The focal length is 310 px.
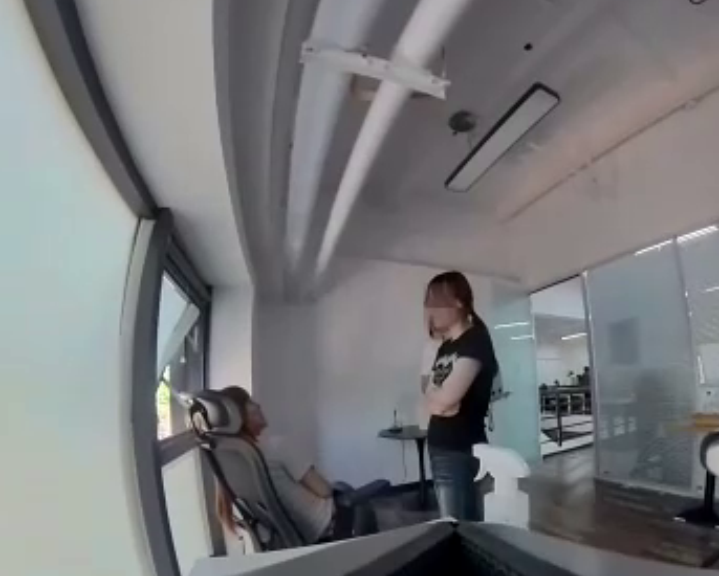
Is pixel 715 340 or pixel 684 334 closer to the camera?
pixel 715 340

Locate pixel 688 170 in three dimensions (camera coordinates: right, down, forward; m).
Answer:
(2.812, -1.323, 1.920)

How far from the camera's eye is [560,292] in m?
3.438

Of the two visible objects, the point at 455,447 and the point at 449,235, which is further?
the point at 449,235

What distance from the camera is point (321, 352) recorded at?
3.149 m

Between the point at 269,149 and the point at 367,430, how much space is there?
8.400 feet

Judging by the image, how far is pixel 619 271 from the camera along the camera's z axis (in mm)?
2612

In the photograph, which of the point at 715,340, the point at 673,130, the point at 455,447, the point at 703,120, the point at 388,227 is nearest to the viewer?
the point at 455,447

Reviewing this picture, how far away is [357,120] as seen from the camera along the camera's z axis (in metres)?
2.666

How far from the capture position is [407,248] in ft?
12.486

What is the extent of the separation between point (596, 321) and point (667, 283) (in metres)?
0.919

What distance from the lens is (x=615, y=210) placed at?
8.895 ft

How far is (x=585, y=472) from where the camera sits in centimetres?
260.8

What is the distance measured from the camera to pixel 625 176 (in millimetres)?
2610

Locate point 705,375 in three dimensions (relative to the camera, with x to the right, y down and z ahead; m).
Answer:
(2.770, 0.561, 1.515)

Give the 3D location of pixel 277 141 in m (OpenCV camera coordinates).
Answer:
(-0.358, -0.619, 1.385)

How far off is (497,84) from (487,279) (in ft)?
7.567

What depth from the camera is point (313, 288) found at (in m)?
2.937

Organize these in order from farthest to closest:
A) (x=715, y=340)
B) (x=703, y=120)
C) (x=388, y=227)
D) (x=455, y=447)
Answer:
1. (x=388, y=227)
2. (x=703, y=120)
3. (x=715, y=340)
4. (x=455, y=447)

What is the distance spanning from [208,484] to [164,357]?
0.796m

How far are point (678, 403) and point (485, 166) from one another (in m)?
2.709

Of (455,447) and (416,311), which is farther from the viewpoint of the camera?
(416,311)

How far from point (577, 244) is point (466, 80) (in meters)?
2.213
